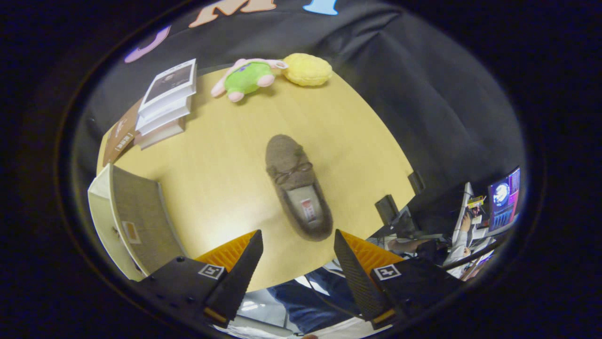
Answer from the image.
1. Which is closer: the brown moccasin shoe, the round yellow plush?
The brown moccasin shoe.
2. Is the brown moccasin shoe's width bigger than 4 cm?
Yes.
3. What's the z-distance of the bench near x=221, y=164 from the camera?
30.5 cm.
